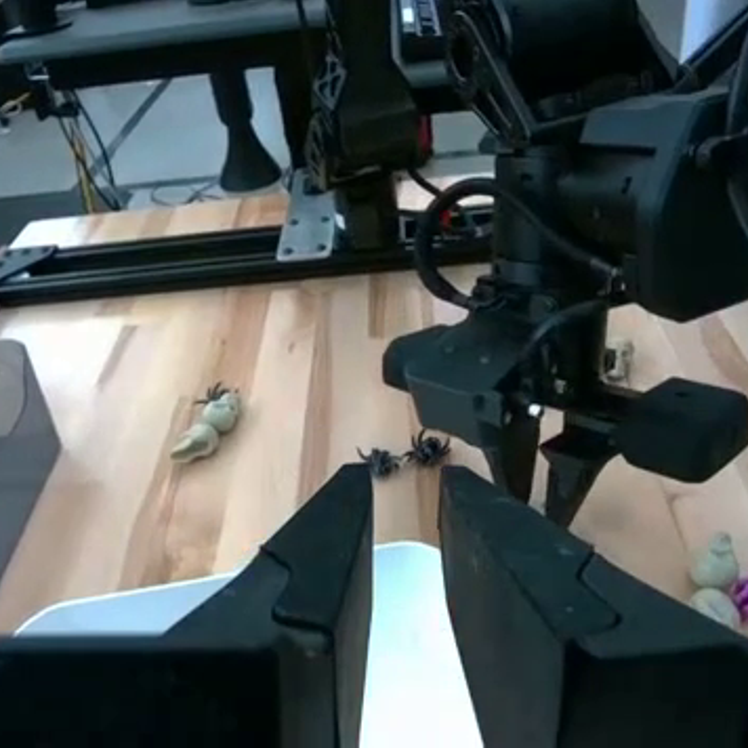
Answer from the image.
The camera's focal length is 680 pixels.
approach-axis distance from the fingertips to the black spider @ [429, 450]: 30.1 centimetres
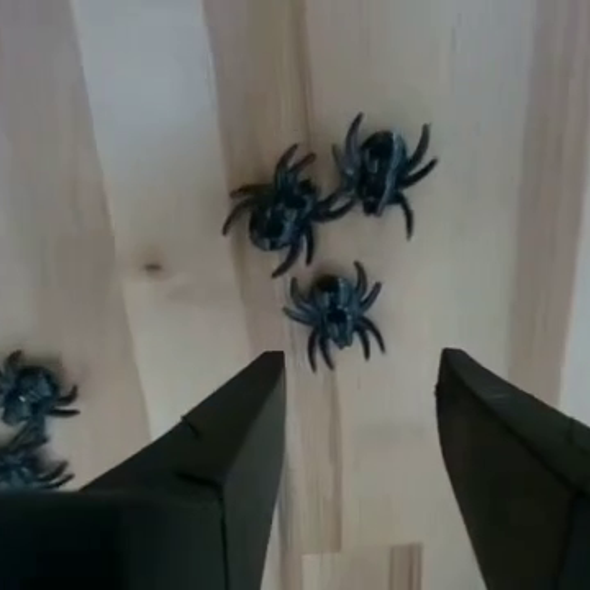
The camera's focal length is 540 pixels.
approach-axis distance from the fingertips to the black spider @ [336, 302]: 4.7 centimetres
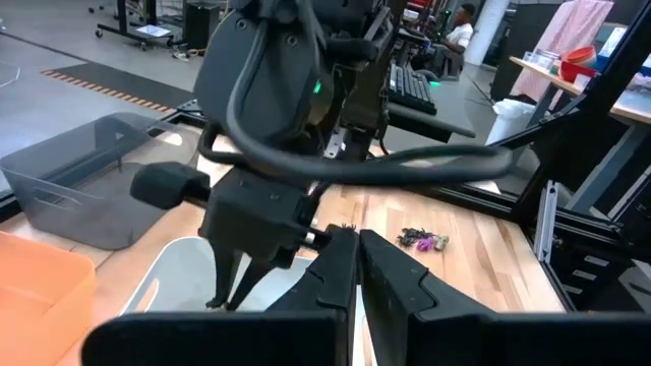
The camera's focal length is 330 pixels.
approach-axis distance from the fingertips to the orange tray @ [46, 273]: 15.4 centimetres
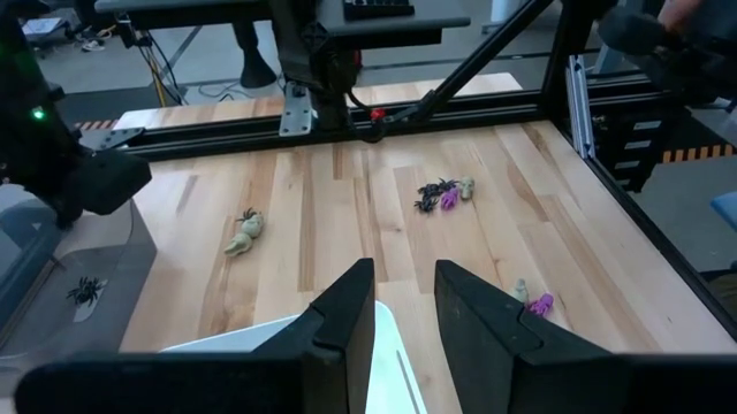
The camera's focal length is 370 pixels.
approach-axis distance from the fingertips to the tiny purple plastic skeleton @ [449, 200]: 35.9 centimetres
